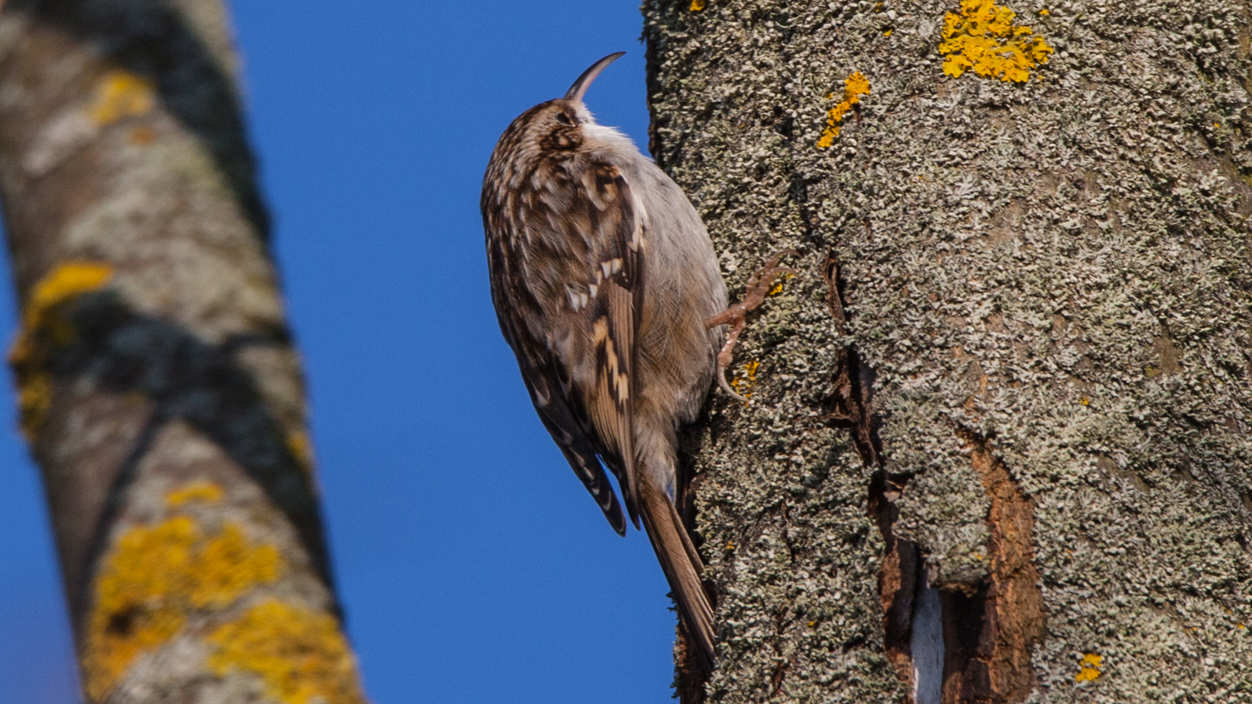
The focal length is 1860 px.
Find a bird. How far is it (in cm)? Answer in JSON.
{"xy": [610, 317], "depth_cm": 34.1}
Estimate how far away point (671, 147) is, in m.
0.305
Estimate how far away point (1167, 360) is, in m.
0.255
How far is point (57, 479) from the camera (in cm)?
18.1
